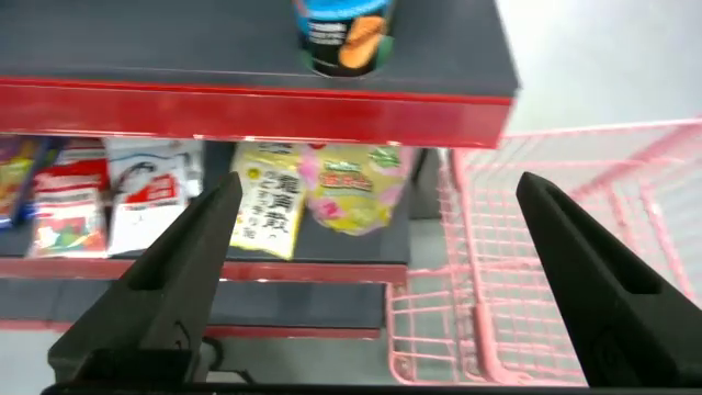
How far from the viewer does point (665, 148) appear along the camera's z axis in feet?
1.83

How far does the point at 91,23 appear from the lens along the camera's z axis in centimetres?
25.5

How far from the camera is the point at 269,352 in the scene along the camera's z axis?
3.401ft

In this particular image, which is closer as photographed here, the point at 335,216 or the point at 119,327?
the point at 119,327

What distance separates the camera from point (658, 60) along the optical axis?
1.72m

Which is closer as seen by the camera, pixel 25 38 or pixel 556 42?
pixel 25 38

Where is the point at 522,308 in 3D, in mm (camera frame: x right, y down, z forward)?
(521, 327, 1066)

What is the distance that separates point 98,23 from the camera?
256 millimetres

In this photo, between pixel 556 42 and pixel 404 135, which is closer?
pixel 404 135

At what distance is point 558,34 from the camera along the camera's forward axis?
1.76 meters

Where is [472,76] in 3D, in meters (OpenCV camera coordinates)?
(0.084, -0.083, 0.241)

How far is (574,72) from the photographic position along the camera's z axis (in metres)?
1.67

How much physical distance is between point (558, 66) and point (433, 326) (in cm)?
140.7

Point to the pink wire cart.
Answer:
(483, 323)

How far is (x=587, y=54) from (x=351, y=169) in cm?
178.6

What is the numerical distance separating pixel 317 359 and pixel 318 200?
0.65m

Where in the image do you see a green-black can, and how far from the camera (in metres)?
(342, 31), 0.201 metres

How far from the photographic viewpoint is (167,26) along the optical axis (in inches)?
10.08

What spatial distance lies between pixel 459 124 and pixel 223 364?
3.367ft
